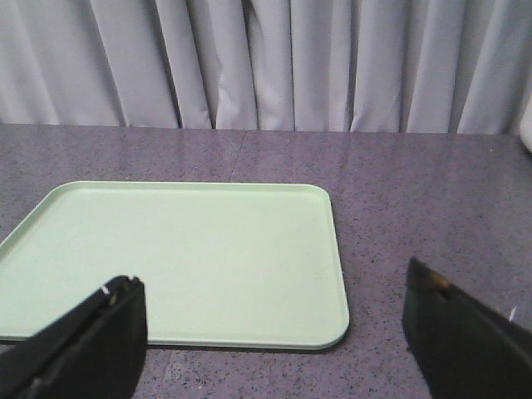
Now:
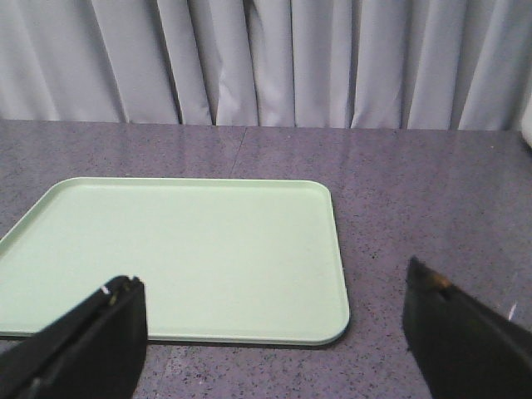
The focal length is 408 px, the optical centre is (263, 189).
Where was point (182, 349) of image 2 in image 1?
[181, 353]
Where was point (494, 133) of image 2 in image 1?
[493, 137]
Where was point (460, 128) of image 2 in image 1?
[459, 132]
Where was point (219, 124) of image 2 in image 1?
[218, 128]
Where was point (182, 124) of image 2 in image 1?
[182, 128]
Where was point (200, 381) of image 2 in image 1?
[200, 386]
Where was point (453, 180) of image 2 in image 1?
[452, 184]
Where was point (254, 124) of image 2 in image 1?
[254, 128]
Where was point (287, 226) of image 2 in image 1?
[286, 230]
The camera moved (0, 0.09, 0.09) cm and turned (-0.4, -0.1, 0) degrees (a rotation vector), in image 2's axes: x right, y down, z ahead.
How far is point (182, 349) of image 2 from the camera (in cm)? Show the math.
In image 1: (181, 353)
Lens distortion: small
With the camera's turn undone = (181, 353) rotated by (0.4, 0.1, 0) degrees = (182, 350)
Shift in y = 350 - 349 = 1 px, too small to triangulate
Depth by eye: about 35.4 cm
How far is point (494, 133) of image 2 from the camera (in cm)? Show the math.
In image 1: (493, 137)
Lens distortion: small
With the camera's turn undone = (493, 137) rotated by (0.4, 0.1, 0) degrees = (494, 134)
Shift in y = 134 - 133 = 1 px, too small to triangulate
Depth by eye: about 73.4 cm
